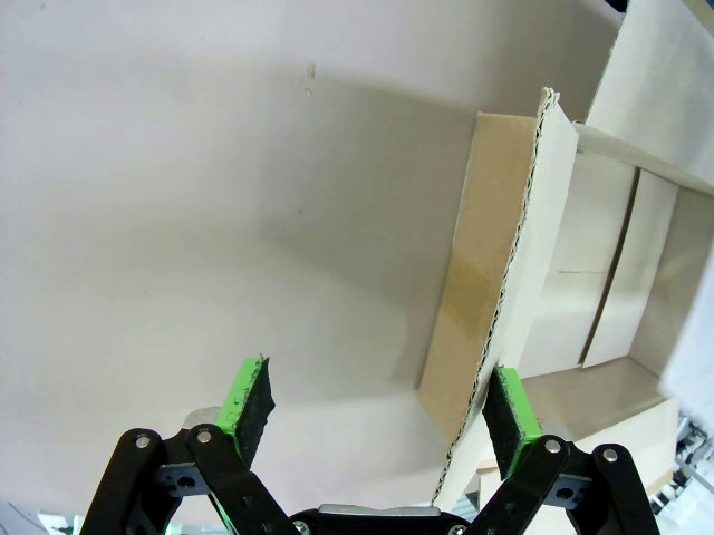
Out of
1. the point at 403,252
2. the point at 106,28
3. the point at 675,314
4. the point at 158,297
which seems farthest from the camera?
the point at 675,314

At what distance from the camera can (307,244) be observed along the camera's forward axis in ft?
0.90

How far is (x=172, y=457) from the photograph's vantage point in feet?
0.29

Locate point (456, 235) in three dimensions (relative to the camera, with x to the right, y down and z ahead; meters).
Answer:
(0.077, -0.029, 0.308)

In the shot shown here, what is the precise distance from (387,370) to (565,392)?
205mm

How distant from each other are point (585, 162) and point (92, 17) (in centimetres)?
40.6

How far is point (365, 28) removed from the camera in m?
0.23

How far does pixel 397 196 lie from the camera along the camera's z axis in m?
0.28

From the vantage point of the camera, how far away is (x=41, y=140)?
19.0 cm

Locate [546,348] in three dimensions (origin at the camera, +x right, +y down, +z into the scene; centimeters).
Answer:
(20.2, 8.0, 39.7)

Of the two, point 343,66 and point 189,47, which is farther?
point 343,66

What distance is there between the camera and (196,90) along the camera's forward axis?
0.21m

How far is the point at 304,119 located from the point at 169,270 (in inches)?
5.21

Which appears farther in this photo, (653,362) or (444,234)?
(653,362)

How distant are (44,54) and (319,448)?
384mm

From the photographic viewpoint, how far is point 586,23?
0.28 meters

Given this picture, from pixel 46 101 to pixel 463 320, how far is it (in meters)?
0.33

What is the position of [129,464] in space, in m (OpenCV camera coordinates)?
(-0.055, 0.046, 0.079)

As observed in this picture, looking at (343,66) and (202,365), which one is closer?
(343,66)

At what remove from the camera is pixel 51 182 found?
0.662ft

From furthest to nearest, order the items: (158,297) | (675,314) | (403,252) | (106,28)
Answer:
1. (675,314)
2. (403,252)
3. (158,297)
4. (106,28)

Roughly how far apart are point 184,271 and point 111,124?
0.11 m

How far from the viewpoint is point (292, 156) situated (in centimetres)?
25.0
